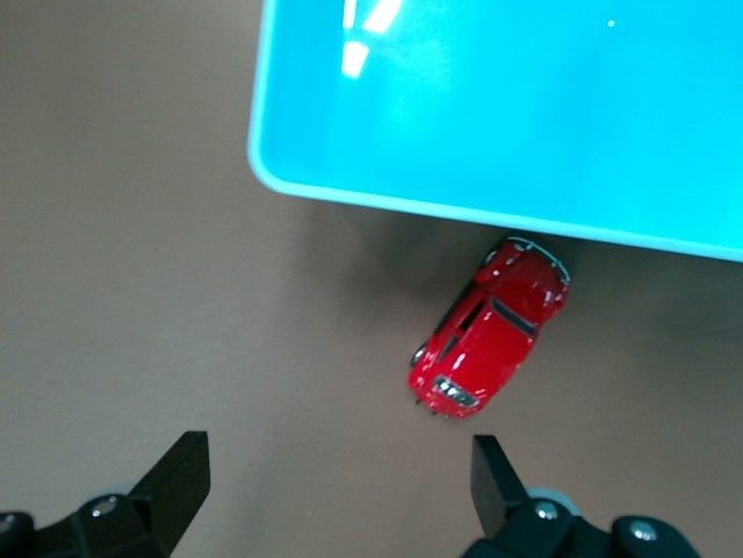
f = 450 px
### Which way should the end effector shift to line up with the toy seen at (517, 291), left or right? Reply in plain English.
My answer: right.

### Which way, and how far, should the hand shift sideways to be centered on the light cyan-blue rectangular plastic box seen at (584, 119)? Reply in plain English.
I'd say 0.129m to the right.

### How far in front of the tool tip does the toy seen at (517, 291) sit along the gripper's pointing direction, ignoring sideways offset? Reply in plain English.
About 0.079m, forward only.

